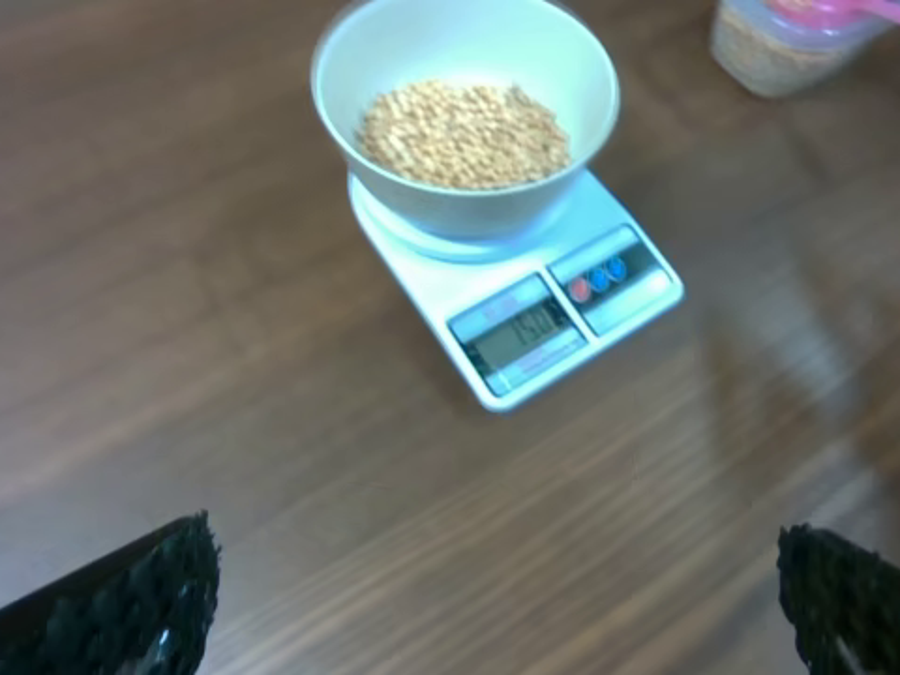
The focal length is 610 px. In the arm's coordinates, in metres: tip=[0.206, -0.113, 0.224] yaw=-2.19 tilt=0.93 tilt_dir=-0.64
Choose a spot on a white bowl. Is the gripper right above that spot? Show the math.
White bowl: pixel (396, 44)
Spot straight below the gripper: (490, 621)
Gap right in the picture ≈ -0.070 m
Gap up in the picture ≈ 0.320 m
Picture right, in the arm's axes = (cos(yaw), sin(yaw)) = (cos(-2.19), sin(-2.19)) = (-0.580, -0.814)
Picture up, in the arm's axes = (-sin(yaw), cos(yaw)) = (0.814, -0.580)
Move = gap right × picture right + gap up × picture up = -0.070 × (-0.580, -0.814) + 0.320 × (0.814, -0.580) = (0.301, -0.129) m
Target = tip + move = (0.206, -0.113) + (0.301, -0.129) = (0.507, -0.242) m
Length of the move = √(0.301² + (-0.129)²) = 0.327 m
Lined up (within 0.02 m)? 0.327 ≥ 0.02, so no
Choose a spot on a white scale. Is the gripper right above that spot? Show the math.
White scale: pixel (531, 300)
Spot straight below the gripper: (490, 621)
Gap right in the picture ≈ 0.019 m
Gap up in the picture ≈ 0.176 m
Picture right, in the arm's axes = (cos(yaw), sin(yaw)) = (cos(-2.19), sin(-2.19)) = (-0.580, -0.814)
Picture up, in the arm's axes = (-sin(yaw), cos(yaw)) = (0.814, -0.580)
Move = gap right × picture right + gap up × picture up = 0.019 × (-0.580, -0.814) + 0.176 × (0.814, -0.580) = (0.132, -0.118) m
Target = tip + move = (0.206, -0.113) + (0.132, -0.118) = (0.338, -0.231) m
Length of the move = √(0.132² + (-0.118)²) = 0.177 m
Lined up (within 0.02 m)? 0.177 ≥ 0.02, so no
